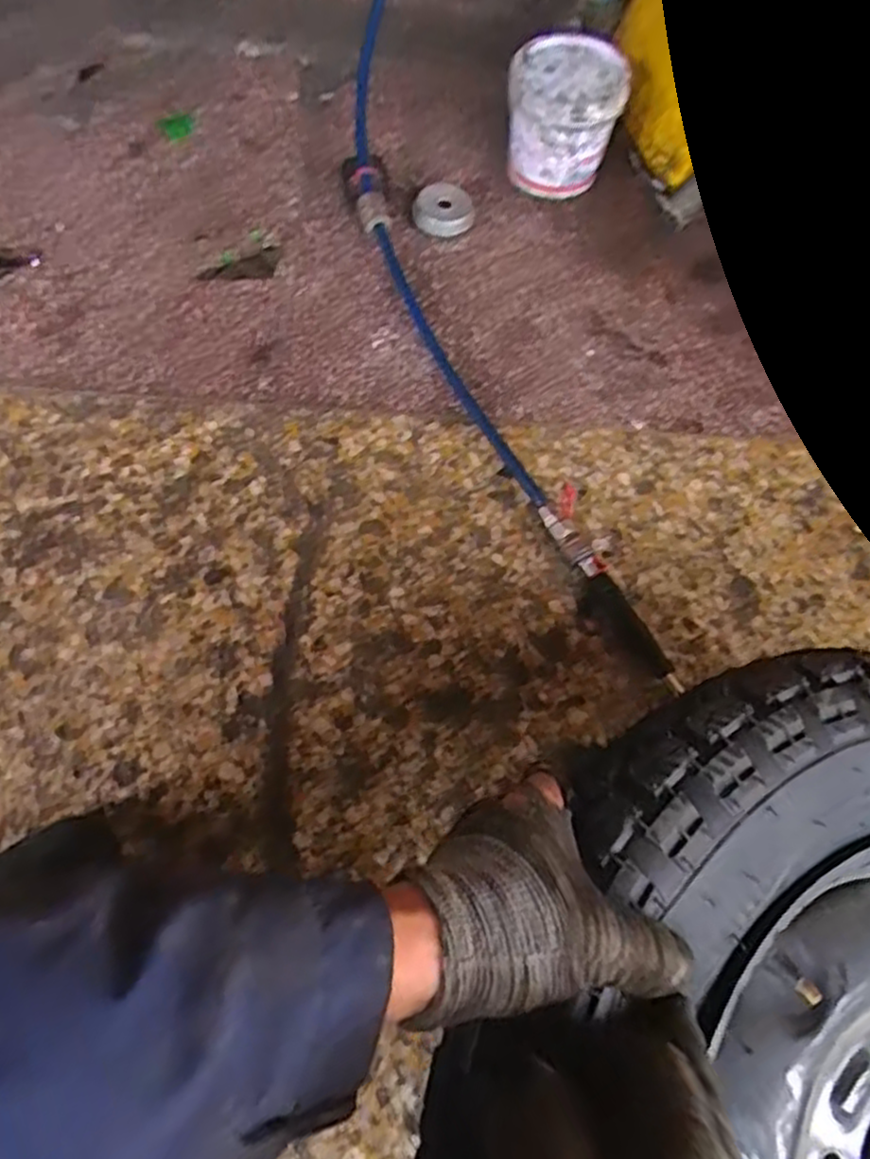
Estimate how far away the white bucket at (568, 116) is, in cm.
81.8
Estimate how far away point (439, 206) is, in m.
0.80
